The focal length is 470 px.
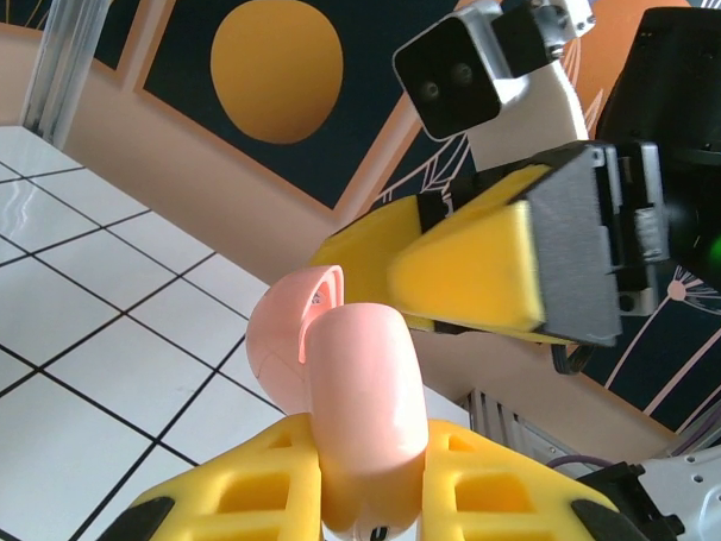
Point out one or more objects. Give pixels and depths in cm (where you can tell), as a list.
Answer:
- lid [290, 326]
- pink charging case [362, 403]: 7.2 cm

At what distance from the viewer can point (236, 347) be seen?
48.3 centimetres

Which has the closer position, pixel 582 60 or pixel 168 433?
pixel 168 433

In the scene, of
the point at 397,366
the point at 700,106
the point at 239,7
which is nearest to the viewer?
the point at 397,366

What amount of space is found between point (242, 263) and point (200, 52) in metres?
0.287

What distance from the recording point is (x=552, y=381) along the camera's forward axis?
677 millimetres

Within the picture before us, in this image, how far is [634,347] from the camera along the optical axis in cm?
64.1

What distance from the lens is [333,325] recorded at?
0.268ft

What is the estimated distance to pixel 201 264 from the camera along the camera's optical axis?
1.879 ft

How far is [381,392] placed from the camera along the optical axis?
2.89 inches

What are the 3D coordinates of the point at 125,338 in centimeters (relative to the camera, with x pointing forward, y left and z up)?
(41.2, 20.6, -5.9)

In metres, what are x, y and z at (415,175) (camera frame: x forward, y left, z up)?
(0.621, -0.073, 0.125)

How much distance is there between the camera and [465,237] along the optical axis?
12.1 cm

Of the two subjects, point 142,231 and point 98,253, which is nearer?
point 98,253

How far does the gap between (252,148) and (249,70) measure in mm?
98

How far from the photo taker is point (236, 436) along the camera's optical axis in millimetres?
391

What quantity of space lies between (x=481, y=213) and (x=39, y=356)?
0.363 metres

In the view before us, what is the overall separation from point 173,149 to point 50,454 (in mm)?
468
